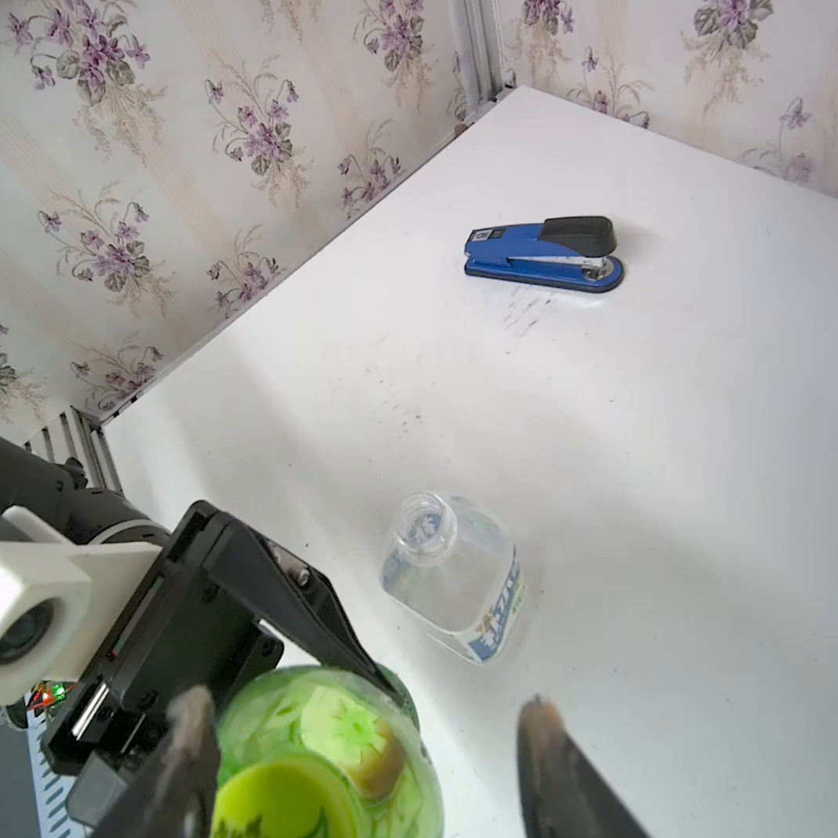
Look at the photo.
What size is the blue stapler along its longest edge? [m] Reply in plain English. Estimated 0.139 m.
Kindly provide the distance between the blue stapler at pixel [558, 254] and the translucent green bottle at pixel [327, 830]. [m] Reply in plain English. Roughly 0.502 m.
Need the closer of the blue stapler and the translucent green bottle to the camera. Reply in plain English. That would be the translucent green bottle.
